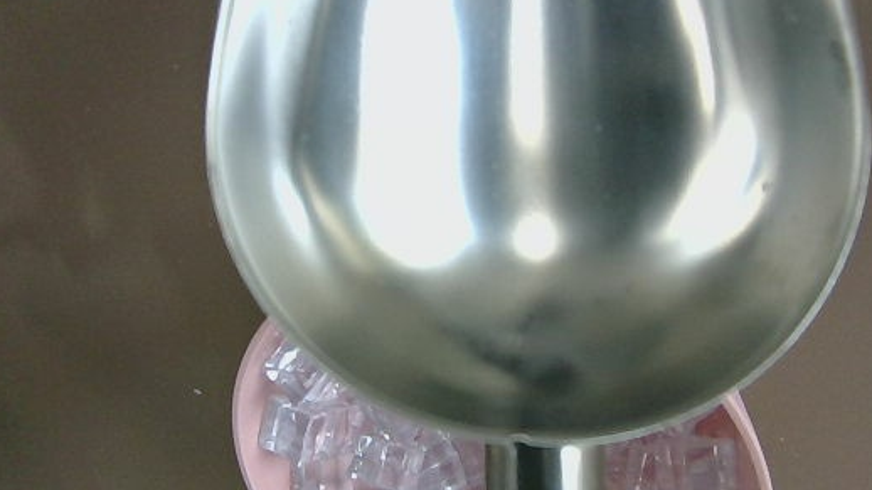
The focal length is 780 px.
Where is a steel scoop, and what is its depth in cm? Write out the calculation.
Pixel: (537, 120)
Endpoints: (244, 276), (835, 276)
Apparent size = 835 - 244 = 591 px
True size ~ 10.6 cm
Distance = focal length * true size / apparent size = 780 * 10.6 / 591 = 14.0 cm
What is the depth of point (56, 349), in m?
0.455
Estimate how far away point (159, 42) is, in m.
0.339
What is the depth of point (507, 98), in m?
0.150
